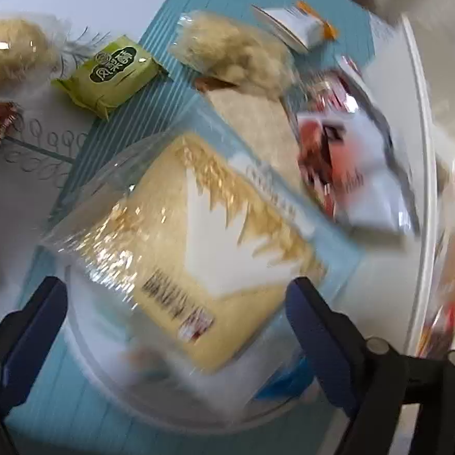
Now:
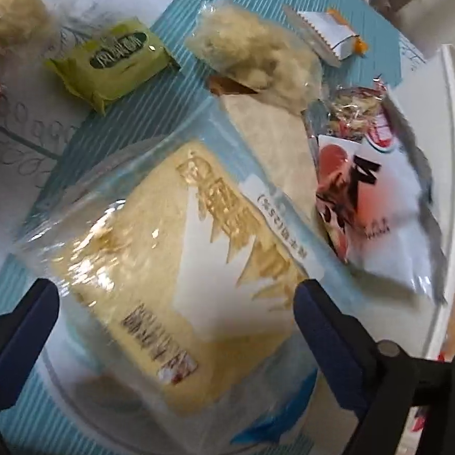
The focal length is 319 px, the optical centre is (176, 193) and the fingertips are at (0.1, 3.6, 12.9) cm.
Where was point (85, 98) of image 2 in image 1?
[90, 107]
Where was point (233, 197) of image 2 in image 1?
[225, 172]
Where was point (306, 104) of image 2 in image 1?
[282, 89]
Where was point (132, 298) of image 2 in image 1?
[149, 266]
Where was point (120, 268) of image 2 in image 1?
[137, 242]
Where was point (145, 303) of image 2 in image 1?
[161, 268]
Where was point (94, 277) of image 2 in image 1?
[116, 252]
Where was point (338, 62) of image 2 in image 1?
[305, 50]
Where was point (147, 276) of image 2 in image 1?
[160, 246]
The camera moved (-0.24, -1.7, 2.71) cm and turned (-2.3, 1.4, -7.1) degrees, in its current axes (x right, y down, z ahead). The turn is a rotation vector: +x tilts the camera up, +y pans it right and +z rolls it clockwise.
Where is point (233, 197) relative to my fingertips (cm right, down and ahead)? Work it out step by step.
Same point in image 1: (225, 172)
Lens distortion: small
With the camera's turn undone = (225, 172) rotated by (2.3, -1.4, 7.1) degrees = (220, 165)
Parallax in y = 165 - 197 = -32 px
Pixels from centre = 165 - 193 = -28 px
Depth = (focal length * move down - pixels from centre * move ahead) / parallax = (319 * (-1.7) - (-28) * 2.71) / (-32) = (-542.3 - (-75.88)) / (-32) = -466.42 / (-32) = 14.6 cm
Right of the camera = (x - centre x) * depth / focal length = (233 - 176) * 14.6 / 319 = 2.6 cm
Down from the camera = (y - centre y) * depth / focal length = (197 - 193) * 14.6 / 319 = 0.2 cm
From the fingertips = (right, down, depth) - fingertips = (2.6, 0.2, 14.6) - (0.1, 3.6, 12.9) = (2.5, -3.4, 1.7) cm
If I closed now, would that point be between the fingertips? no
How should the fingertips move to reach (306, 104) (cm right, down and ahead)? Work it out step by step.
Same point in image 1: (282, 89)
Lens distortion: too large to triangulate
Depth by eye: about 18.8 cm
Right of the camera: about 8.4 cm
Down from the camera: about -5.8 cm
From the fingertips = (right, down, depth) - fingertips = (8.4, -5.8, 18.8) - (0.1, 3.6, 12.9) = (8.3, -9.4, 5.9) cm
If I closed now, would that point be between the fingertips? no
